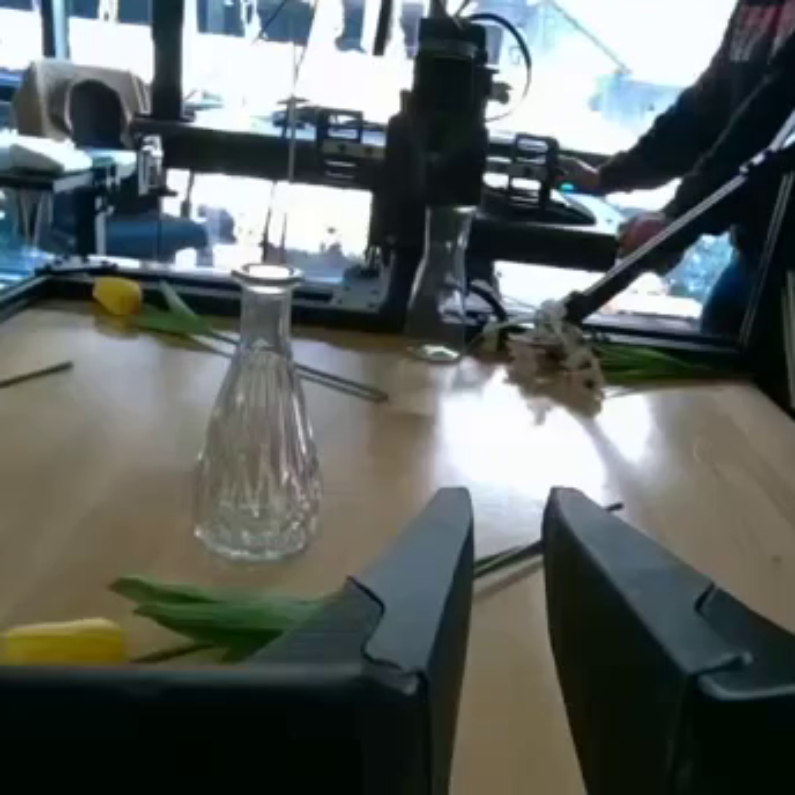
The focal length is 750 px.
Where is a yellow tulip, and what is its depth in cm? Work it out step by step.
Location: (88, 641)
Opposite edges: (1, 642), (125, 642)
Span in pixels = 125 - 1 = 124 px
True span ~ 4.3 cm
Distance from the camera = focal length * true span / span in pixels = 750 * 4.3 / 124 = 26.0 cm
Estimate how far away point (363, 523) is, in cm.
42.8
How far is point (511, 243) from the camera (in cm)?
111.9
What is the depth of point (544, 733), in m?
0.302
